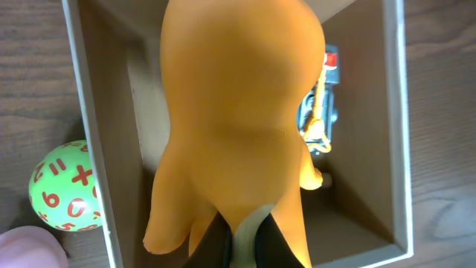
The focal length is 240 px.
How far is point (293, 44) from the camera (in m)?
0.070
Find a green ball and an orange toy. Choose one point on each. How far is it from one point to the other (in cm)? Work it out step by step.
Green ball: pixel (63, 197), depth ≈ 15.0 cm
Orange toy: pixel (242, 53), depth ≈ 6.7 cm
Difference in the image plane ≈ 12.7 cm
Depth difference = 15.0 - 6.7 = 8.3 cm
Distance = √(difference in the image plane² + depth difference²) = √(12.7² + 8.3²) = 15.2 cm
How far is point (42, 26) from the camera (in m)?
0.199
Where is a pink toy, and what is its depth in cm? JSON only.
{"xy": [30, 248], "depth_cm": 17.7}
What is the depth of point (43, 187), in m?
0.150
